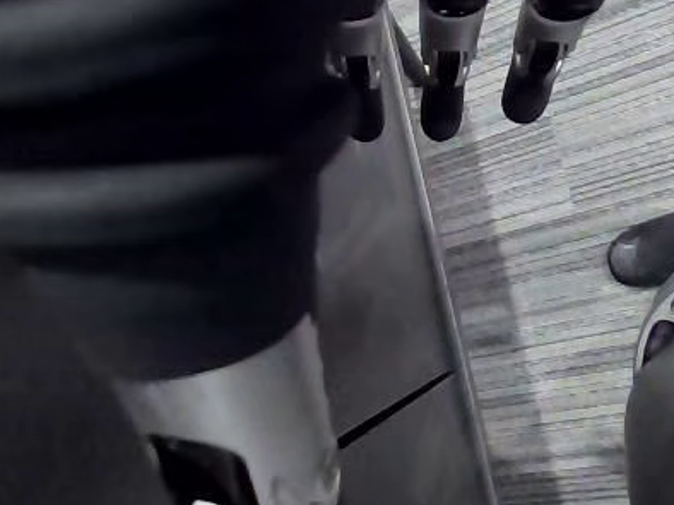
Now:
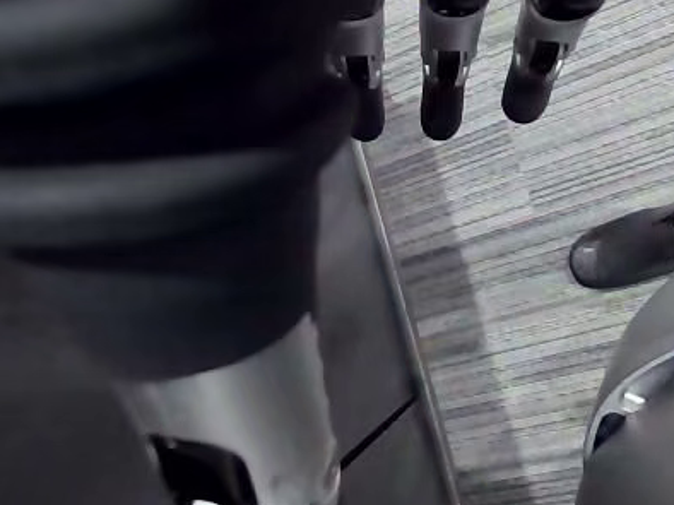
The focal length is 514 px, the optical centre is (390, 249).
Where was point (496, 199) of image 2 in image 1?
[537, 194]
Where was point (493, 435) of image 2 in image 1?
[523, 428]
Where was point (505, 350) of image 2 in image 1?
[539, 343]
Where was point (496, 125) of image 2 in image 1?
[539, 122]
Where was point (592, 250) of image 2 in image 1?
[632, 248]
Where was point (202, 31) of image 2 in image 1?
on the gripper
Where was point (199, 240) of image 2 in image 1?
on the gripper
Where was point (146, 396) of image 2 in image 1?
on the gripper
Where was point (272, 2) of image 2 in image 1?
on the gripper
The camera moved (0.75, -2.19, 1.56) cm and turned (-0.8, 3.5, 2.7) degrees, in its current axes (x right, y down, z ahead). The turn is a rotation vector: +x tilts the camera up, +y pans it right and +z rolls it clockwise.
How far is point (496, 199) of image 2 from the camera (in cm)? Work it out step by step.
In image 1: (537, 194)
Lens distortion: small
With the camera's turn undone = (537, 194) rotated by (0.8, -3.5, -2.7) degrees = (501, 182)
Shift in y = 182 − 199 = -17 px
Pixels from centre = 182 − 249 = -67 px
Depth = (focal length × move down − pixels from centre × move ahead) ÷ shift = (514 × (-2.19) − (-67) × 1.56) ÷ (-17) = (-1125.66 − (-104.52)) ÷ (-17) = -1021.14 ÷ (-17) = 60.1 cm
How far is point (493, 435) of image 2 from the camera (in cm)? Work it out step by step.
In image 1: (523, 428)
Lens distortion: small
With the camera's turn undone = (523, 428) rotated by (0.8, -3.5, -2.7) degrees = (497, 412)
Shift in y = 412 − 435 = -23 px
Pixels from centre = 412 − 249 = 163 px
Depth = (focal length × move down − pixels from centre × move ahead) ÷ shift = (514 × (-2.19) − 163 × 1.56) ÷ (-23) = (-1125.66 − 254.28) ÷ (-23) = -1379.94 ÷ (-23) = 60.0 cm
